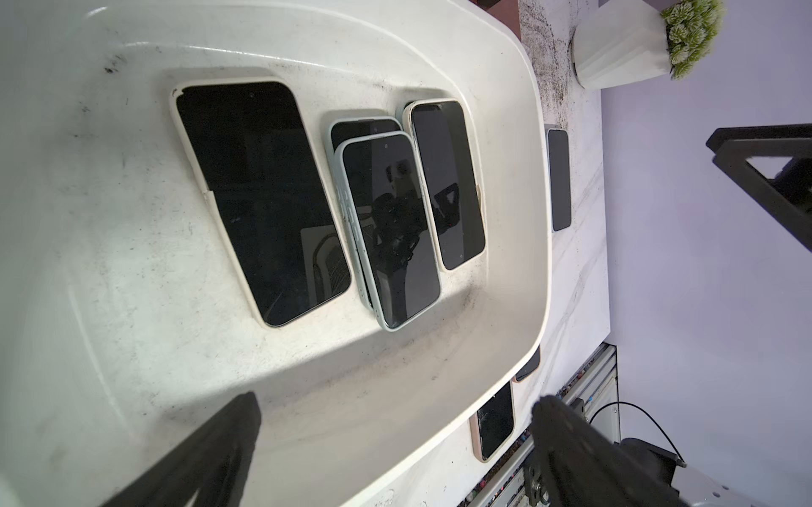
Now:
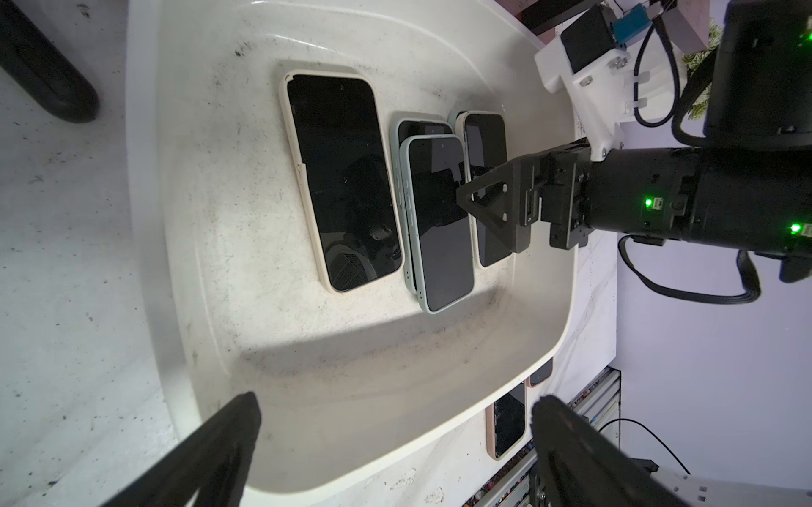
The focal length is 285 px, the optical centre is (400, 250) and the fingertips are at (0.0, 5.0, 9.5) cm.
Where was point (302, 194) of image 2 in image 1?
[217, 225]
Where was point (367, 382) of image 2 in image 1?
[320, 418]
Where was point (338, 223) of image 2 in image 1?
[263, 252]
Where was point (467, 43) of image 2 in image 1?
[401, 24]
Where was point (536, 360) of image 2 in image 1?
[515, 362]
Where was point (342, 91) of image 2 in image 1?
[252, 98]
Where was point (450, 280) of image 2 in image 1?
[412, 290]
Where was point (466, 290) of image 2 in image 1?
[433, 298]
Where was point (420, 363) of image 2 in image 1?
[383, 386]
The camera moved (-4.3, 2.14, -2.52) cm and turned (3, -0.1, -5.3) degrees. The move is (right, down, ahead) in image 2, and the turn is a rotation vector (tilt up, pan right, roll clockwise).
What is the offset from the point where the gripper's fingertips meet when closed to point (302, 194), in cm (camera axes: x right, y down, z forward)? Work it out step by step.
Same point in image 1: (217, 225)
Lens distortion: small
With the camera's turn undone = (217, 225) rotated by (-3, 0.1, 5.3) degrees = (221, 223)
Parallax in x = 221 - 302 = -81 px
Pixels from centre = 221 - 400 = -179 px
Depth = (focal length * move right - pixels from centre * move ahead) / parallax = (285 * (-4.3) - (-179) * (-2.52)) / (-81) = (-1225.5 - 451.08) / (-81) = -1676.58 / (-81) = 20.7 cm
Right of the camera ~ -7.1 cm
Down from the camera ~ -3.8 cm
Offset = (right, down, depth) - fingertips = (-7.1, -3.8, 20.7) - (0.0, 5.0, 9.5) = (-7.1, -8.8, 11.2) cm
Would the fingertips close on that exact spot? no
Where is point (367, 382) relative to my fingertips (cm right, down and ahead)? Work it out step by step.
Same point in image 1: (320, 418)
Lens distortion: small
With the camera's turn undone = (320, 418) rotated by (-3, 0.1, 5.3) degrees = (302, 430)
Parallax in x = 302 - 367 = -65 px
Pixels from centre = 302 - 400 = -98 px
Depth = (focal length * move right - pixels from centre * move ahead) / parallax = (285 * (-4.3) - (-98) * (-2.52)) / (-65) = (-1225.5 - 246.96) / (-65) = -1472.46 / (-65) = 22.7 cm
Right of the camera ~ -2.6 cm
Down from the camera ~ 9.9 cm
Offset = (right, down, depth) - fingertips = (-2.6, 9.9, 22.7) - (0.0, 5.0, 9.5) = (-2.6, 4.9, 13.2) cm
Would the fingertips close on that exact spot? no
